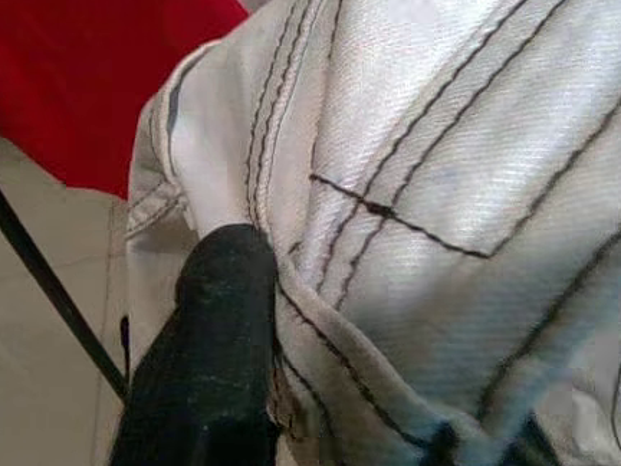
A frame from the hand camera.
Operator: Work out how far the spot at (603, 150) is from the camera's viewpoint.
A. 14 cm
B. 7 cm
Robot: B.
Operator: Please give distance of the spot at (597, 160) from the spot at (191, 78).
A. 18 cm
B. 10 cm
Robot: B.
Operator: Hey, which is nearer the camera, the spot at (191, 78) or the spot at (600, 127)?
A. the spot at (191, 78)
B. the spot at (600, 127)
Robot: B.
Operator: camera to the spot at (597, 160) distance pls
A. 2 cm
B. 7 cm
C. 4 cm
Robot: B.
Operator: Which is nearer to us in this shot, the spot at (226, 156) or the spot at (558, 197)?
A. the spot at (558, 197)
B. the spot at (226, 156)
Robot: A.
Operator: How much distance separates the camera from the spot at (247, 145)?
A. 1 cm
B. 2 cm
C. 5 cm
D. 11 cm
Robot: D.
